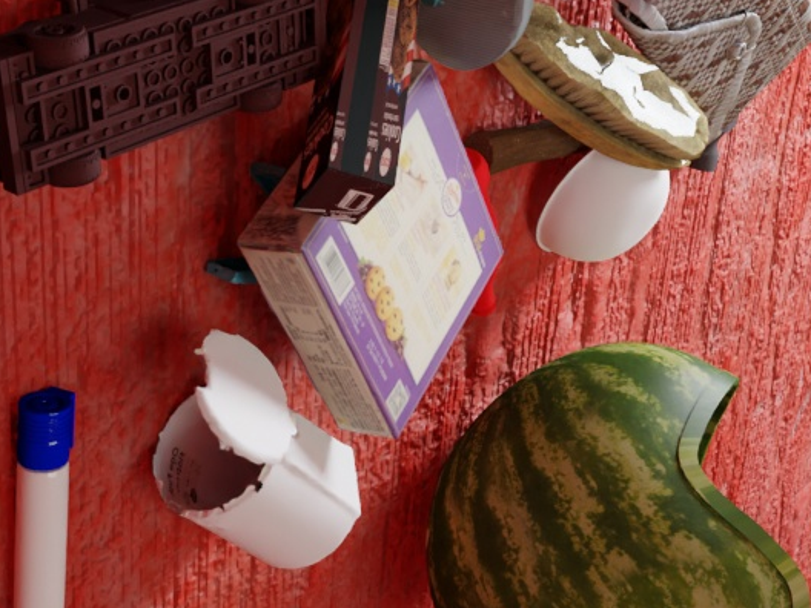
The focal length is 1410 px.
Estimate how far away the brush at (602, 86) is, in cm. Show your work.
Edge pixels: (519, 37), (699, 155)
Physical size across the line of sight ≈ 13.4 cm
Apparent size = √((699 − 519)² + (155 − 37)²) = 215 px
Depth = focal length × physical size / apparent size = 1410 × 13.4 / 215 = 87.9 cm
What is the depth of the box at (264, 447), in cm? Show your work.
Edge pixels: (172, 412), (359, 516)
Physical size across the line of sight ≈ 10.9 cm
Apparent size = √((359 − 172)² + (516 − 412)²) = 214 px
Depth = focal length × physical size / apparent size = 1410 × 10.9 / 214 = 71.8 cm
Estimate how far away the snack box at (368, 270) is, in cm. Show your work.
Edge pixels: (286, 169), (418, 402)
Physical size across the line of sight ≈ 14.2 cm
Apparent size = √((418 − 286)² + (402 − 169)²) = 268 px
Depth = focal length × physical size / apparent size = 1410 × 14.2 / 268 = 74.7 cm
